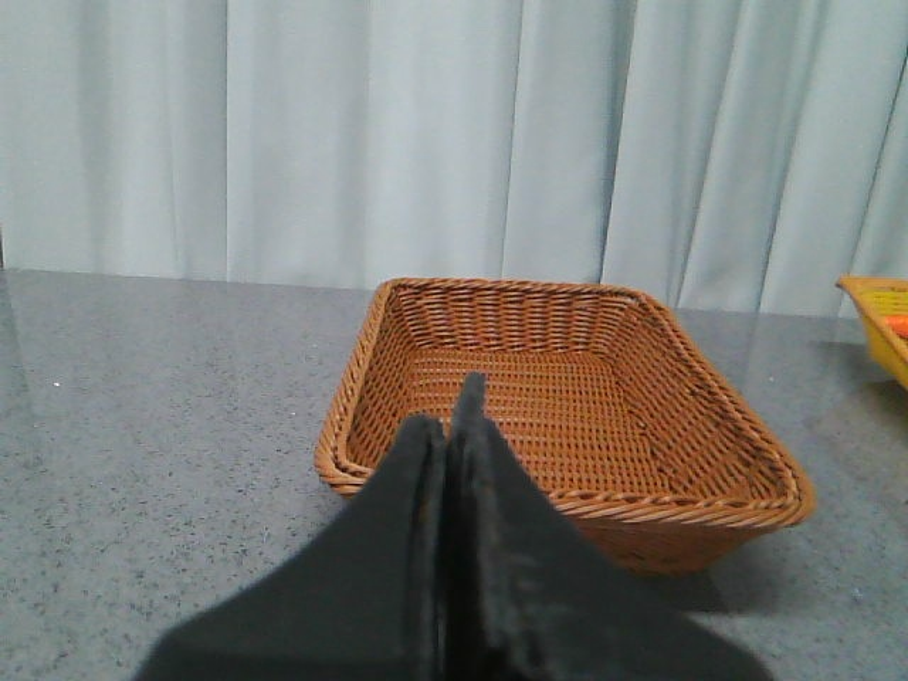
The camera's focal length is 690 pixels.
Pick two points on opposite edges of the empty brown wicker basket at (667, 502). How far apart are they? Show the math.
Real size: about 26.5 cm
Edges: (351, 357), (806, 475)
Size in the image = sqrt((806 - 351)^2 + (475 - 357)^2) = 470 px
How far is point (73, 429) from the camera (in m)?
0.472
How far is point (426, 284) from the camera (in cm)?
61.4
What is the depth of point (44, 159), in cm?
74.3
